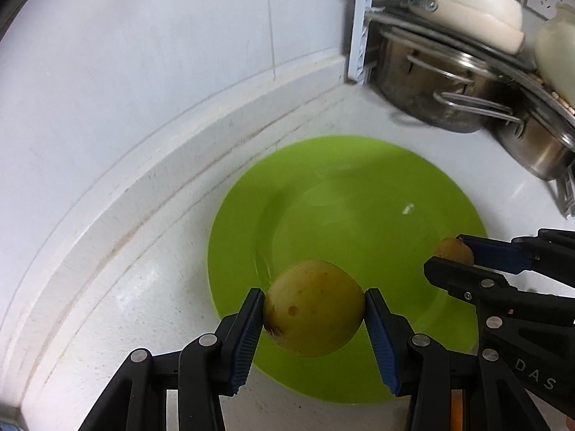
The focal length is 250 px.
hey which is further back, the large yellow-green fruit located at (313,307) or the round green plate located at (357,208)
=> the round green plate
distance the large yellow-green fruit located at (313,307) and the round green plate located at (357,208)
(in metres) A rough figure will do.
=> 0.12 metres
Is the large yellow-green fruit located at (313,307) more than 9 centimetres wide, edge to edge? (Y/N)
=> N
